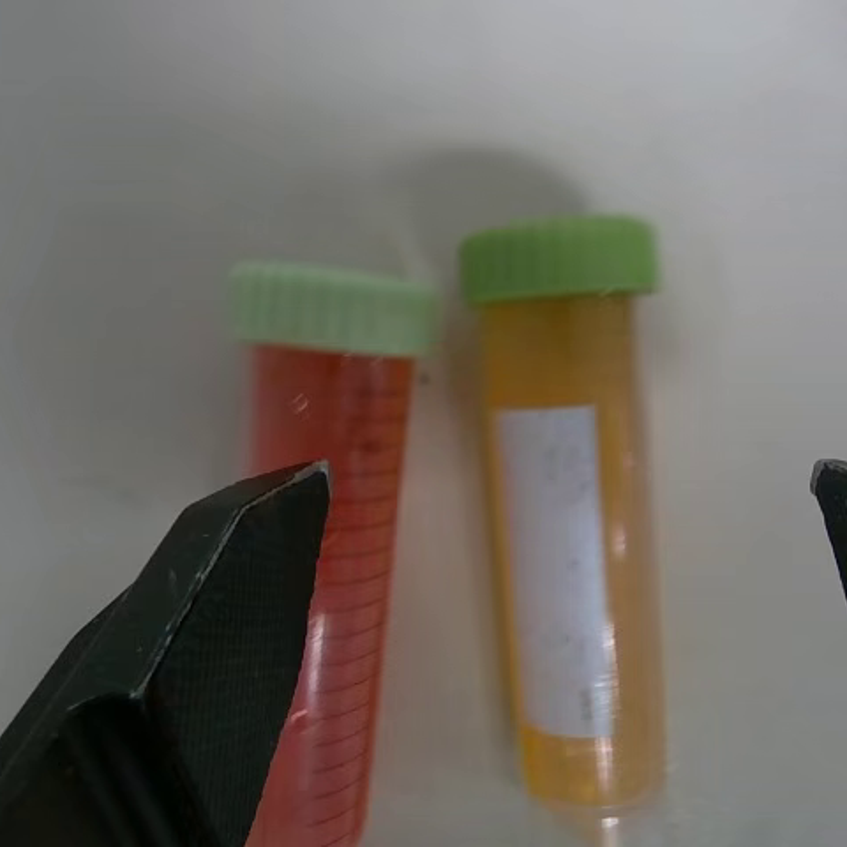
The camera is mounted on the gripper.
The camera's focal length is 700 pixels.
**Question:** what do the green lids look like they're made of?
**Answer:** plastic

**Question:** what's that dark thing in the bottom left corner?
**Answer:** a black gripper finger

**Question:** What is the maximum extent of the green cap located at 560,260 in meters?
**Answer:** 0.034

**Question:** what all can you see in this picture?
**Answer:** a red tube with a pale green cap, an orange-yellow tube with a green cap and a white label, and black gripper fingers over a whitish surface.

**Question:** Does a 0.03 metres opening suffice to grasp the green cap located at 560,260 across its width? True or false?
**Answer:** True

